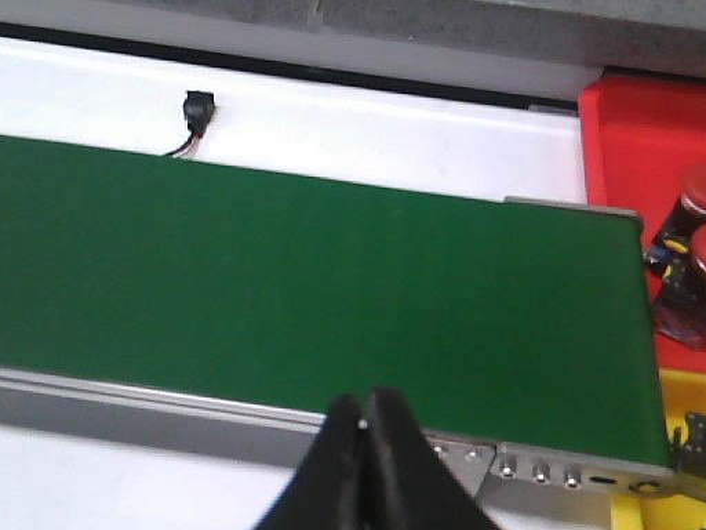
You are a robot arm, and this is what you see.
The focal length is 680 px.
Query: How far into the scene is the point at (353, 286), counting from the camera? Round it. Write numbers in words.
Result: Fourteen inches.
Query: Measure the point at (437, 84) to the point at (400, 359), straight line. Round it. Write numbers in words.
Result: Twelve inches.
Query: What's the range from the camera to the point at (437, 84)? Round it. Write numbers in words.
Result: Twenty-two inches.
